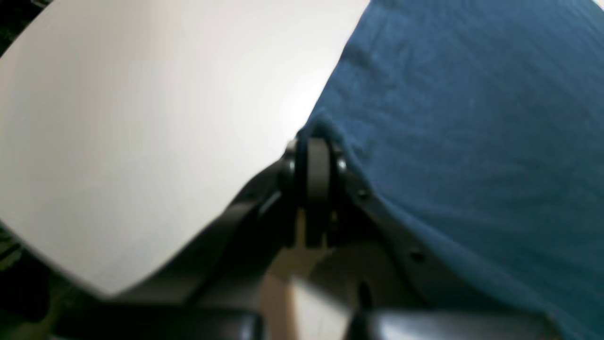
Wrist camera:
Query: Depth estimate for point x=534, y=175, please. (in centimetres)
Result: Point x=534, y=175 sits 19.1cm from the camera.
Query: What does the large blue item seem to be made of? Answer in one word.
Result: Fabric
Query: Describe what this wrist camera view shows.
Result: A dark gripper reaches up from the bottom of the view, with its tips meeting at the edge of a dark blue piece of cloth. The cloth spreads over the right side on a plain, pale surface. Darker, blurry areas show past the surface at the left edge.
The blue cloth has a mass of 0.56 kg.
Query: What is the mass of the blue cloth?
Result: 0.56 kg
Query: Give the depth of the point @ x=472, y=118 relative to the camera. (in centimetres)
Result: The point @ x=472, y=118 has a depth from the camera of 20.1cm.
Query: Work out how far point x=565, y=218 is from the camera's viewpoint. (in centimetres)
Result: Point x=565, y=218 lies at roughly 18.2cm from the camera.
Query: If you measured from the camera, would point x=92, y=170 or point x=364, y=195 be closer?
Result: The nearer to the camera, of point x=92, y=170 and point x=364, y=195, is point x=364, y=195.
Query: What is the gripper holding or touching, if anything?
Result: The edge of a blue cloth
